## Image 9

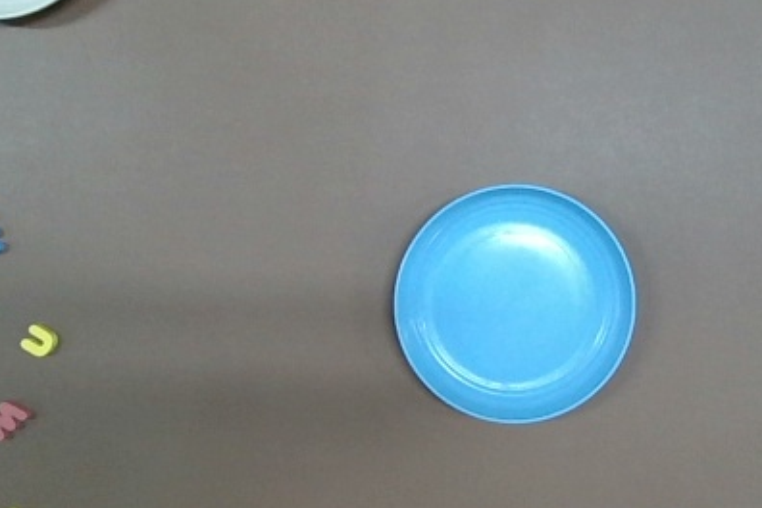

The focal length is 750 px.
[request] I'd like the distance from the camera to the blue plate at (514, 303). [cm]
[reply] Roughly 62.7 cm
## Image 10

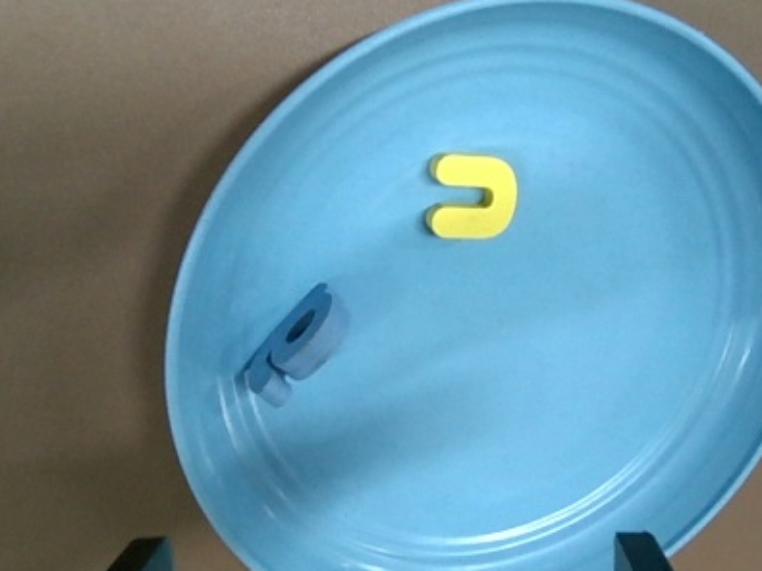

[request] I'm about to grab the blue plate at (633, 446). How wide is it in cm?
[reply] Roughly 19.2 cm
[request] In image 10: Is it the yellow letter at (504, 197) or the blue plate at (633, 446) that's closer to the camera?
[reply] The yellow letter
